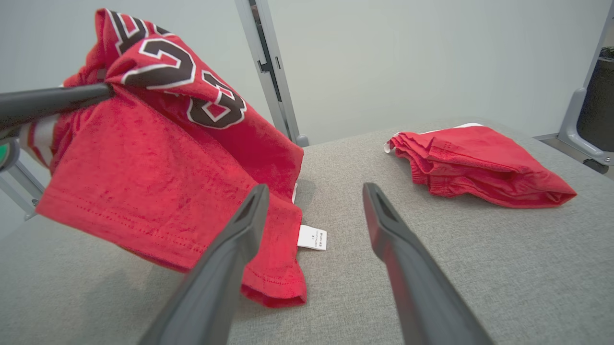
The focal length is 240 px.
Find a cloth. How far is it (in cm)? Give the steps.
Pixel: (159, 156)
Edges: (145, 258), (221, 79)
Size in pixels = √((221 − 145)² + (258 − 79)²) = 194 px
Real size ≈ 15.1 cm
Depth = focal length × real size / size in pixels = 240 × 15.1 / 194 = 18.7 cm
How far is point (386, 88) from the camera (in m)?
0.764
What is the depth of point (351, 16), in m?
0.657
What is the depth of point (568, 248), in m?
0.203
